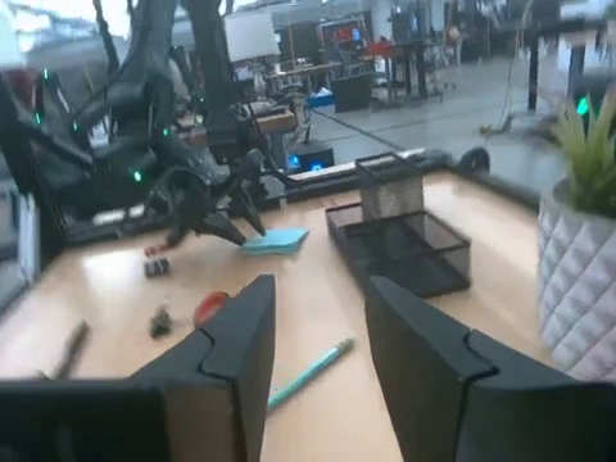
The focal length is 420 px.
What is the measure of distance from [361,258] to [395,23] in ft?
14.472

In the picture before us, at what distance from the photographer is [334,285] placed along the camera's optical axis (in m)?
0.463

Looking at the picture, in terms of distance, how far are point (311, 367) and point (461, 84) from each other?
4.728m

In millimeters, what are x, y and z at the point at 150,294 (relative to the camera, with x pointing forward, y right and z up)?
(507, -196, -79)

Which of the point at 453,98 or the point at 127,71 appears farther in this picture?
the point at 453,98

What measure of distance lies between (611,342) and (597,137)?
124mm

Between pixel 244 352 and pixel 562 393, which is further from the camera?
pixel 244 352

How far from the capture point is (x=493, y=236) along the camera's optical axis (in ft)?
1.669

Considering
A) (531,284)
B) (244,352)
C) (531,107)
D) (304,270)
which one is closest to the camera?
(244,352)

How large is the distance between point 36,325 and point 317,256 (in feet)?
1.158

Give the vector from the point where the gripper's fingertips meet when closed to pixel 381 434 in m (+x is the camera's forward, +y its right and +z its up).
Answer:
(0.168, 0.044, -0.117)

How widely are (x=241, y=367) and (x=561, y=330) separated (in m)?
0.296

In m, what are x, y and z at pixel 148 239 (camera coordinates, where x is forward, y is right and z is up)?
(0.687, -0.270, -0.014)

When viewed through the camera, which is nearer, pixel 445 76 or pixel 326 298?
pixel 326 298

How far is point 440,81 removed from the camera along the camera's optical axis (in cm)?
447.5

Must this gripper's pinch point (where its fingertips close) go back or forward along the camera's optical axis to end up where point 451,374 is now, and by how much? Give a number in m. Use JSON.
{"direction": "back", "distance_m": 0.046}

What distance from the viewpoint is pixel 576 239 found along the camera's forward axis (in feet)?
0.842

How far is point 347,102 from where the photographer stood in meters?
4.430

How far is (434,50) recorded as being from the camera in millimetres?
4360

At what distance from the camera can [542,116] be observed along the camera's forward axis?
12.363 ft

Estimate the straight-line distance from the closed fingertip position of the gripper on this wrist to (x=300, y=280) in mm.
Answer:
378

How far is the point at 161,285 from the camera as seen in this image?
524mm

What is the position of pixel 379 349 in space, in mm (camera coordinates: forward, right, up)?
(94, 16, -27)

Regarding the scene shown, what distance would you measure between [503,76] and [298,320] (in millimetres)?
4599

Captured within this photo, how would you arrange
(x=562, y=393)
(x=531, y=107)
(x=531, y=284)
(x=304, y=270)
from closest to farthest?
1. (x=562, y=393)
2. (x=531, y=284)
3. (x=304, y=270)
4. (x=531, y=107)

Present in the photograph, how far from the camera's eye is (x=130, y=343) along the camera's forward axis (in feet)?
1.368

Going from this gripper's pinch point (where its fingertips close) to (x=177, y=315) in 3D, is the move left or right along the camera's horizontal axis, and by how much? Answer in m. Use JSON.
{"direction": "left", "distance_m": 0.150}
